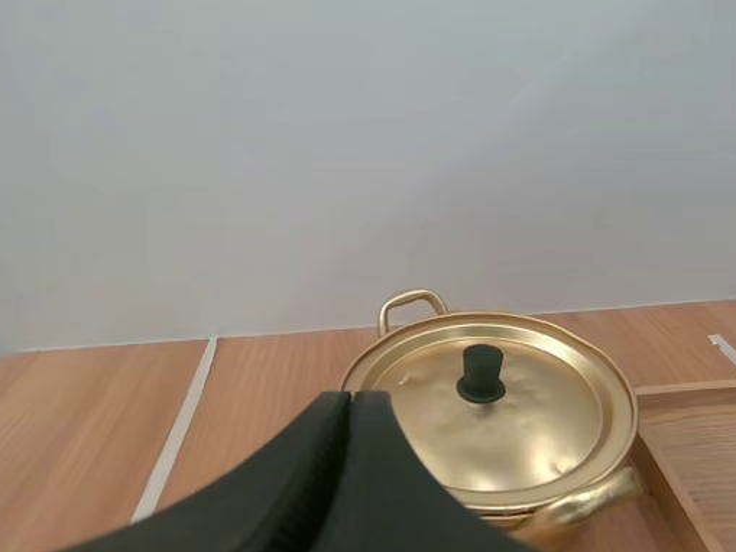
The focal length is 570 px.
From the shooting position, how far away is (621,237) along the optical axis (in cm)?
49.3

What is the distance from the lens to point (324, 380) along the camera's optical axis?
0.47m

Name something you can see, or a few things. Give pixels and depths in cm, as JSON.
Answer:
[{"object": "lidded gold pot", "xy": [528, 429], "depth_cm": 28.8}]

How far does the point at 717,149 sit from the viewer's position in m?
0.45

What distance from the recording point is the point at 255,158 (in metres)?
0.46

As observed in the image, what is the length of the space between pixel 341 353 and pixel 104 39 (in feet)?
0.99

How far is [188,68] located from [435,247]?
0.799ft

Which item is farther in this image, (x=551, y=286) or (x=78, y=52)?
(x=551, y=286)

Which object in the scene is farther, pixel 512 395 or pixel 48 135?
pixel 48 135

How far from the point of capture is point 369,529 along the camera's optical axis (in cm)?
6.3

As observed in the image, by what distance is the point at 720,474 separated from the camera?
12.91 inches

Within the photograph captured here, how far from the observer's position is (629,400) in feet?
0.99

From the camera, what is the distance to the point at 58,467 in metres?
0.41

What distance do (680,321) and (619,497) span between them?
33.1 cm

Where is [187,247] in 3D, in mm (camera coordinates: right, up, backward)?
(-155, 24, -500)

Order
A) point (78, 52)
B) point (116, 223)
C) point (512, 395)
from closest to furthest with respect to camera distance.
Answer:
point (512, 395)
point (78, 52)
point (116, 223)

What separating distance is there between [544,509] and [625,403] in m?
0.10

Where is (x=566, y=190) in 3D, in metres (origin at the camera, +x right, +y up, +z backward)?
(0.171, 0.074, -0.472)
